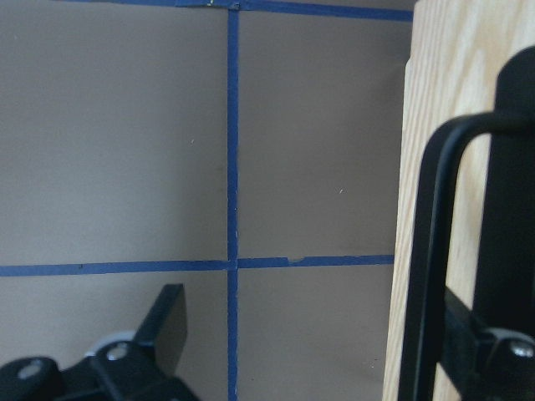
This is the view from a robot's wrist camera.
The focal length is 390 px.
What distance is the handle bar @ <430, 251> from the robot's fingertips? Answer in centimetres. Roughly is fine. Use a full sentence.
Right now, the handle bar @ <430, 251> is 6 centimetres from the gripper tips.
